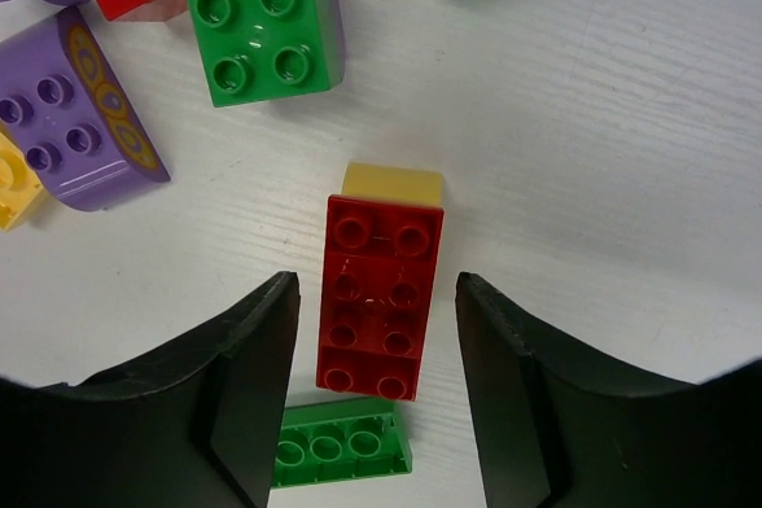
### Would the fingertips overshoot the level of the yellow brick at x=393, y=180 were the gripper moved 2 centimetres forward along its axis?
nope

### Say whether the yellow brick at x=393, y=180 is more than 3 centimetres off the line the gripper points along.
nope

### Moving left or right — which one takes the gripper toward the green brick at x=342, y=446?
left

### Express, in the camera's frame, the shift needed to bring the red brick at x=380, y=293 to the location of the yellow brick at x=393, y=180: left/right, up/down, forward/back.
right by 0.4 centimetres, up by 3.3 centimetres, forward by 1.6 centimetres

